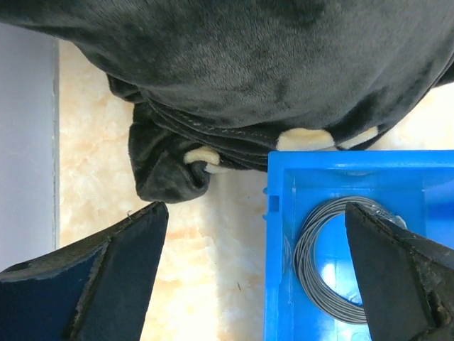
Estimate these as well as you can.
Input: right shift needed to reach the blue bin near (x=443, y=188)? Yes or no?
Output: Yes
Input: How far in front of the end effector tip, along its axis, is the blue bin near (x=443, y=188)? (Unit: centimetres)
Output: 7.1
